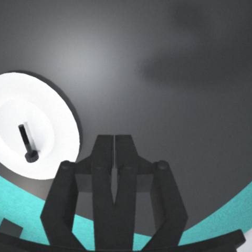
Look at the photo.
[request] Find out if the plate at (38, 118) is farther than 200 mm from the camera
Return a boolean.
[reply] True
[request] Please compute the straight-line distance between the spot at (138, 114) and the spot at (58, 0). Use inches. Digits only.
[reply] 8.9
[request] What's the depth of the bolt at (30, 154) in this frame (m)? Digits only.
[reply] 0.275
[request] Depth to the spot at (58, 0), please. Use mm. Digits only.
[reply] 177
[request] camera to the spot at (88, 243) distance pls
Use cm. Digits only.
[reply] 204.0
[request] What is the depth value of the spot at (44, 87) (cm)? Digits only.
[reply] 22.7
